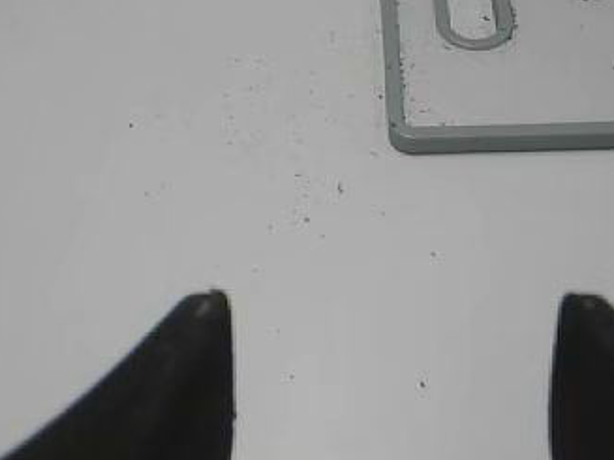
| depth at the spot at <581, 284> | 15 inches. |
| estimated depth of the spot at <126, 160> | 17 inches. |
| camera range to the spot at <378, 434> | 14 inches. |
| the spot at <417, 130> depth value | 17 inches. |
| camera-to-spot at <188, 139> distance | 17 inches. |
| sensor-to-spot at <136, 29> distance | 19 inches. |
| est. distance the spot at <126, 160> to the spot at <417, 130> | 5 inches. |
